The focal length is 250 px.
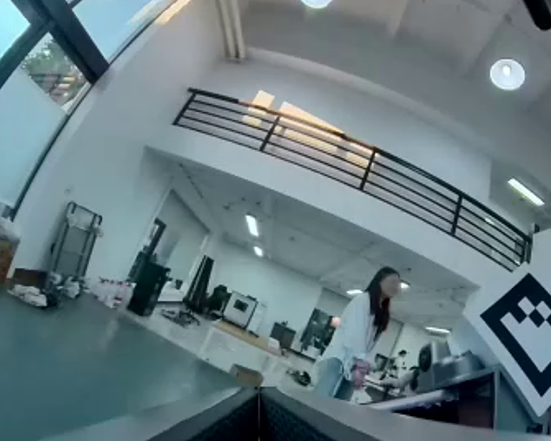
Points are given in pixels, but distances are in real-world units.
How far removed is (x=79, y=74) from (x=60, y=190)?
1.35 metres

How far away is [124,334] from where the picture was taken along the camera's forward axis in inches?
85.35

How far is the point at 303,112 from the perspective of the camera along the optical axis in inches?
147.98

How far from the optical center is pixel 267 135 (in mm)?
3589

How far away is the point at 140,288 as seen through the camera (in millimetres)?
4068

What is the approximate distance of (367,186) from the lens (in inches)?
132.88

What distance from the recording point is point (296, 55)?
148.27 inches

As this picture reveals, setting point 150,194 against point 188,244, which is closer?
point 150,194

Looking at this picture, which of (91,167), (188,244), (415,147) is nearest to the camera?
(91,167)

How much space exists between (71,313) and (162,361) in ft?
3.56

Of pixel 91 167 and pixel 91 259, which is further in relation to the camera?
pixel 91 259

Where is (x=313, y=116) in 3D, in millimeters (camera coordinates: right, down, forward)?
(575, -1584, 3734)

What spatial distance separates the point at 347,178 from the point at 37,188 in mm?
3765

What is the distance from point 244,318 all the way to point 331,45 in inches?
166.37

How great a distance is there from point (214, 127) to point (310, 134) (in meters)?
1.40

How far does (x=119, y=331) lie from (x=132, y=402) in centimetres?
126.2

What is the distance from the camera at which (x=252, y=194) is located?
13.999 ft

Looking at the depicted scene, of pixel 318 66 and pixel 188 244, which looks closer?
pixel 318 66

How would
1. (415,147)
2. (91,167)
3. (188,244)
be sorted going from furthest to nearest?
(188,244) > (415,147) > (91,167)

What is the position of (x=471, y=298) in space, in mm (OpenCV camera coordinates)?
(2751, 967, 2901)

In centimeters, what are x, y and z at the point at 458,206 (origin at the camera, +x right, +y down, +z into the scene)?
(263.0, -28.6, 325.3)

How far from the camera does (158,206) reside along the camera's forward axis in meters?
4.33

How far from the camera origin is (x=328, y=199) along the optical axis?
3155 mm
